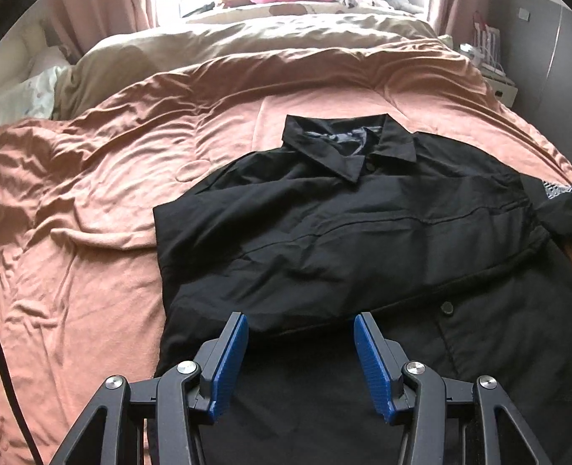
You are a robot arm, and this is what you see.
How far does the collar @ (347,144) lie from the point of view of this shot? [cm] 34.2 cm.
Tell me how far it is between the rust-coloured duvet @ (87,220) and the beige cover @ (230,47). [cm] 64.3 cm.
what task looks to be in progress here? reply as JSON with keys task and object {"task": "folding", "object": "black shirt"}
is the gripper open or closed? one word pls Open
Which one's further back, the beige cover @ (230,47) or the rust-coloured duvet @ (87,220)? The beige cover.
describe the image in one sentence A black collared garment lies partly folded on a bed with shiny pinkish-brown bedding, with blue-tipped gripper fingers at the bottom of the frame.
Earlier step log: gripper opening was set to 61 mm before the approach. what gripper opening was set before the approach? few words 61 mm
